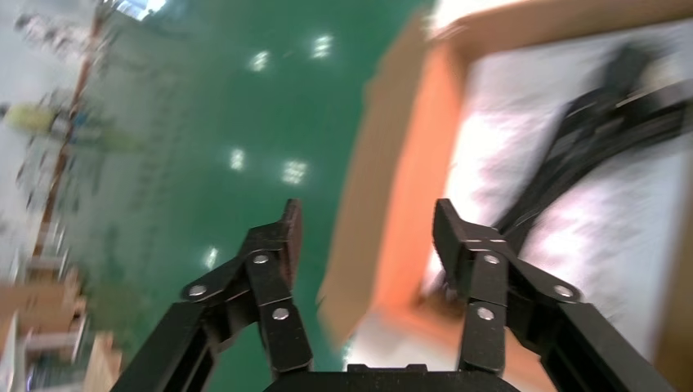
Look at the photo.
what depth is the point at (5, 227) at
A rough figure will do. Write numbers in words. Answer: Three hundred eleven centimetres.
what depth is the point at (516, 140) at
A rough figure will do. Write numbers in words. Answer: Twenty-seven centimetres.
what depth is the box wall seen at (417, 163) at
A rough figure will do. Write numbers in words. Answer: Twenty-eight centimetres.
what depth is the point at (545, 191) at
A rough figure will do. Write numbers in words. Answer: Twenty-four centimetres.
